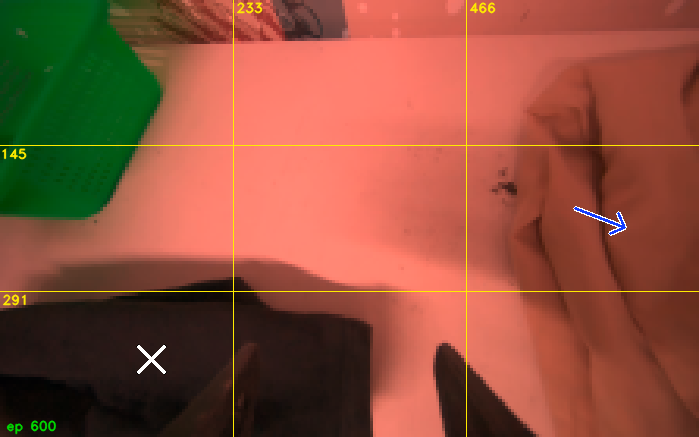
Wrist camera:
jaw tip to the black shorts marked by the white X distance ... 17.3 cm
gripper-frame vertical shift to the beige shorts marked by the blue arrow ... 1.6 cm up
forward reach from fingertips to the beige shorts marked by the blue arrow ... 6.2 cm
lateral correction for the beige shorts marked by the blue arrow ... 16.4 cm right
